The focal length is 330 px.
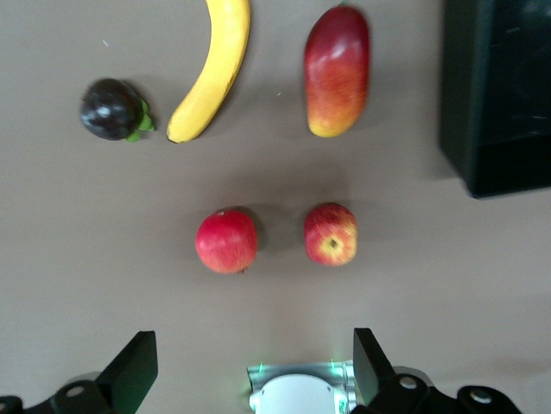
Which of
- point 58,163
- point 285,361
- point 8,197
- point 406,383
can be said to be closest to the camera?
point 406,383

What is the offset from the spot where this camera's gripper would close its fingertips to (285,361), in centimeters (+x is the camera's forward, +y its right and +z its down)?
(44.1, 2.3, 21.2)

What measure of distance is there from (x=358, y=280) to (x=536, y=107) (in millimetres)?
304

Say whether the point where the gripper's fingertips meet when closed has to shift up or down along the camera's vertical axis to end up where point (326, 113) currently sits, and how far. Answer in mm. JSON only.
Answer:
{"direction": "up", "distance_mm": 158}

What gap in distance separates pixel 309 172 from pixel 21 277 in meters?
0.481

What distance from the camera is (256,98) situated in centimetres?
37.0

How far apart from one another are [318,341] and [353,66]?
446 mm

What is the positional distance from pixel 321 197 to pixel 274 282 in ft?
0.523

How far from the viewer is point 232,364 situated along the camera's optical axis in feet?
2.014

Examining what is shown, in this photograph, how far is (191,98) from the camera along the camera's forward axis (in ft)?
1.122

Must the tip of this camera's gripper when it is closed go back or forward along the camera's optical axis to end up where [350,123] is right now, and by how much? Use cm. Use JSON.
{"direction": "forward", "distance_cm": 18.0}

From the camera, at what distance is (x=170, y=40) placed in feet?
1.124

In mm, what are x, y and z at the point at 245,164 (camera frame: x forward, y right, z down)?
(410, -40, -57)

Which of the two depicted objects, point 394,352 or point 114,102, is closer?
point 114,102

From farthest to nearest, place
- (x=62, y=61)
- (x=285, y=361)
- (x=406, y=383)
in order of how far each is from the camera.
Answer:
(x=285, y=361) > (x=62, y=61) > (x=406, y=383)

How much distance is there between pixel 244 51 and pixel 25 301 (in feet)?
1.774

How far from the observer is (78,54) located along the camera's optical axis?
0.352m

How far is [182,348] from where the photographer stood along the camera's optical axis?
1.955 feet

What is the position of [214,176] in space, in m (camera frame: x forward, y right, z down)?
(0.420, -0.080, -0.043)

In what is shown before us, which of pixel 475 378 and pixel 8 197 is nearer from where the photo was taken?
pixel 8 197

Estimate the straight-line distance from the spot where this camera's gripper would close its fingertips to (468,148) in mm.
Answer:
261

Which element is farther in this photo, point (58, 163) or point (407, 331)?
point (407, 331)

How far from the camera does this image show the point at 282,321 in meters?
0.550

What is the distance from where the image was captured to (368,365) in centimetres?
12.3

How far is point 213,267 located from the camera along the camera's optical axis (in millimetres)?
416

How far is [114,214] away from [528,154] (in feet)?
1.655

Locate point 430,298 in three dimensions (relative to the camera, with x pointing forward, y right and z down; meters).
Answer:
(0.512, 0.236, 0.136)
